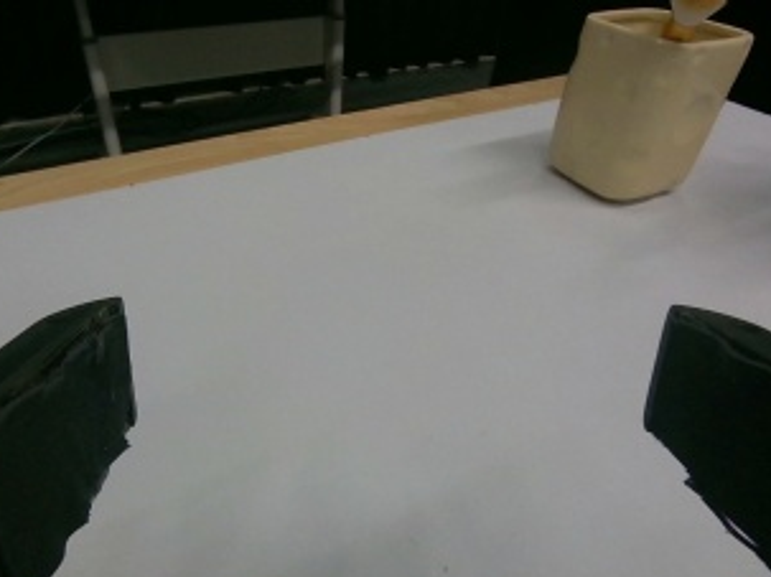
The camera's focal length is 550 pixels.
Width-wise, the cream square cup comes in at 10 cm.
